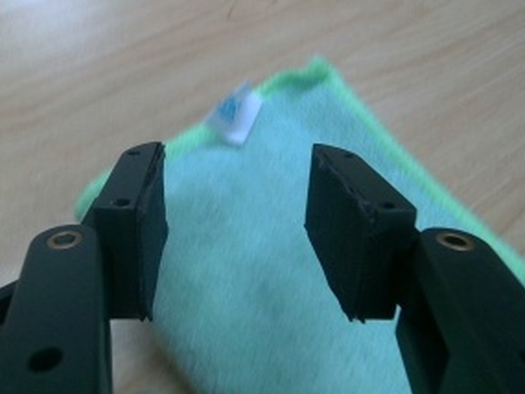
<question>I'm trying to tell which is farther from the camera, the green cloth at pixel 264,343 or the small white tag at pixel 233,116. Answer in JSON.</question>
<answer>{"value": "small white tag"}</answer>
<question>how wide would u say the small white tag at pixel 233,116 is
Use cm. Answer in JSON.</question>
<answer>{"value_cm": 1.7}</answer>
